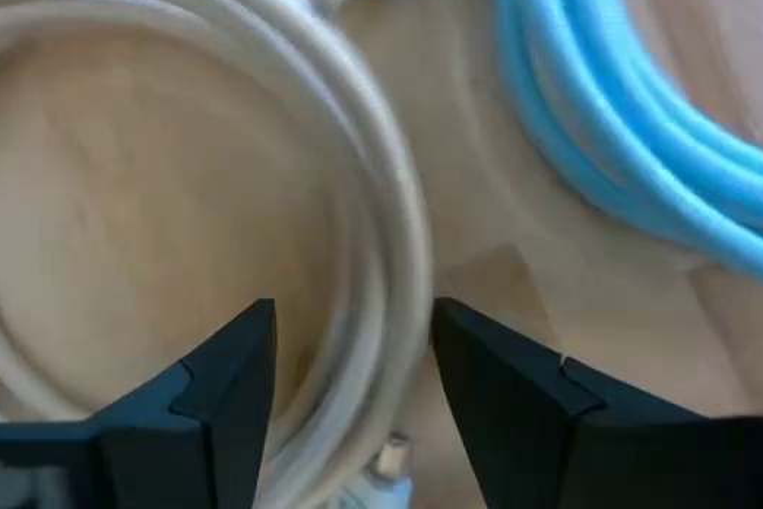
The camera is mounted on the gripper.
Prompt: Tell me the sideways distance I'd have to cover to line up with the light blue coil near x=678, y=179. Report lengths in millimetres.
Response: 56 to the right

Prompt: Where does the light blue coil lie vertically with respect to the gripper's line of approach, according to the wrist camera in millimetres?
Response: 36 up

